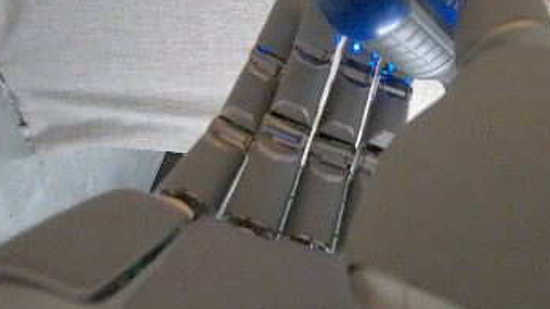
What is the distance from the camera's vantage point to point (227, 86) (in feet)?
2.46

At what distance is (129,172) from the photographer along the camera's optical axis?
139.4cm

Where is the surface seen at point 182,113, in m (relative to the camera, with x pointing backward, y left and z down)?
(-0.803, 0.189, -0.080)

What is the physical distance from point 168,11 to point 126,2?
0.220 feet

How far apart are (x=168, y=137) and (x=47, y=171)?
13.03 inches

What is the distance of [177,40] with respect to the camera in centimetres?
69.8

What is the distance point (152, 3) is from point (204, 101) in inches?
7.60

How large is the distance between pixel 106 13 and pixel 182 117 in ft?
0.73

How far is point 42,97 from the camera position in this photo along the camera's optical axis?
80.6 cm

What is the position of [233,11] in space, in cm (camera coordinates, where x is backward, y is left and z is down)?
(-65.3, 6.8, -23.6)

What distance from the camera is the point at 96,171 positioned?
1174mm

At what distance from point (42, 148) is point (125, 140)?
189mm

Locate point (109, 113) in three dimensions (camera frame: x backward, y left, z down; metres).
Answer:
(-0.818, 0.339, -0.079)

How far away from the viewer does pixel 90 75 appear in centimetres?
76.1

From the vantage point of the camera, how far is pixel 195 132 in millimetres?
835

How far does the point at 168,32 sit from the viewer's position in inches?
27.17

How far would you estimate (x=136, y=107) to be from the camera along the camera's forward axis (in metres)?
0.80
